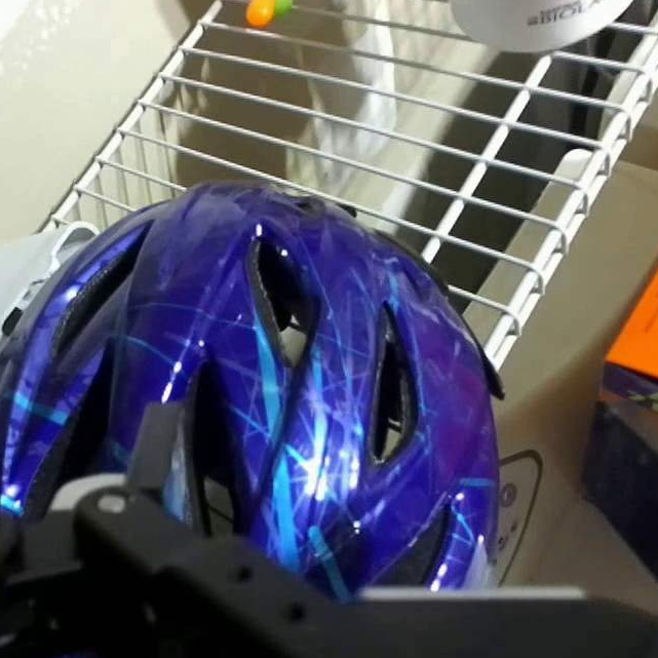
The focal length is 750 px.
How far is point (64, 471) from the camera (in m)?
0.24
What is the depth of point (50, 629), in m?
0.11
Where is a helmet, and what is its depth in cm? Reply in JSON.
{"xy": [239, 307], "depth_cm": 24.1}
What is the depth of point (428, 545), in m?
0.23
